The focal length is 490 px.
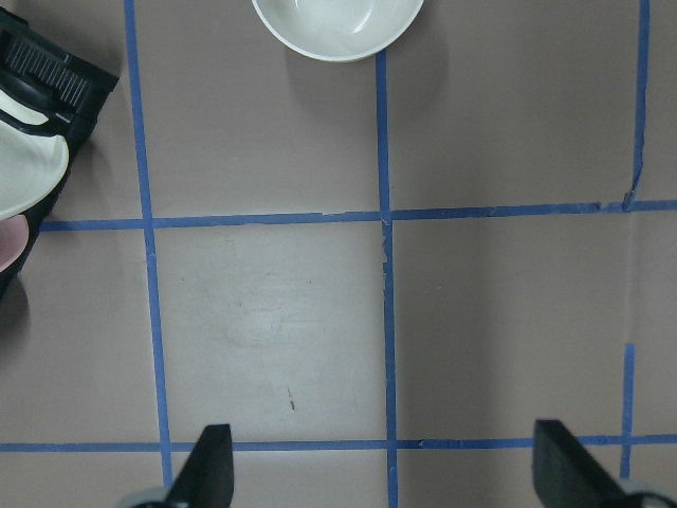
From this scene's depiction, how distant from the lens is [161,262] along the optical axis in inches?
19.68

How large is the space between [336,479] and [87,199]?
389 mm

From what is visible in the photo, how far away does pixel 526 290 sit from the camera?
0.49 m

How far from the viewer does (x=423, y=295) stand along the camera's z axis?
1.618 feet

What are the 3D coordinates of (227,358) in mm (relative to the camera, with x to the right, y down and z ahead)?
(-118, 106, 510)

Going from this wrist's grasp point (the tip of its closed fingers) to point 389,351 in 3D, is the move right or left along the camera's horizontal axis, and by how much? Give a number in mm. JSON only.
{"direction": "right", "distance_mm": 37}

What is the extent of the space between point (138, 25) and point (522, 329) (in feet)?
1.57

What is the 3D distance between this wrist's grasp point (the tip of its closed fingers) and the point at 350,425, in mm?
373

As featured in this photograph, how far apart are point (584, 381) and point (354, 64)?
0.39 meters

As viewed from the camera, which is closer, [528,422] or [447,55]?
[447,55]

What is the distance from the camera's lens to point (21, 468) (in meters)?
0.53

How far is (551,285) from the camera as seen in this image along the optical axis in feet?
1.59

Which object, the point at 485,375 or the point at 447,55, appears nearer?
the point at 447,55

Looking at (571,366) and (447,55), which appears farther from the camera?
(571,366)

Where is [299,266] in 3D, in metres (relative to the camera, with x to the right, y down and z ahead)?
(-0.042, 0.010, 0.495)

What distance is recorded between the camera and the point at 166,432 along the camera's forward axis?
1.714 feet

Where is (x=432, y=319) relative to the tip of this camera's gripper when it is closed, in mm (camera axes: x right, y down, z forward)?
(79, 6, 335)

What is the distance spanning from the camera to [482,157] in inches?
18.64

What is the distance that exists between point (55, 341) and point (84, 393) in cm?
6.3

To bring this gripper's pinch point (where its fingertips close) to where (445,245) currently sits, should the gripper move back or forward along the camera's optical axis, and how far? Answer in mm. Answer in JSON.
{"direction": "forward", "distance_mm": 325}

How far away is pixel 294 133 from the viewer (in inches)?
18.84

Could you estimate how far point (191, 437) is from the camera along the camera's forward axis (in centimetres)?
52.2

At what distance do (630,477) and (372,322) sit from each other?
316mm

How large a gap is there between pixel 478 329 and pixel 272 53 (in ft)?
1.11

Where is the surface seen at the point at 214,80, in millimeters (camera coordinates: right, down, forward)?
(-123, -170, 475)
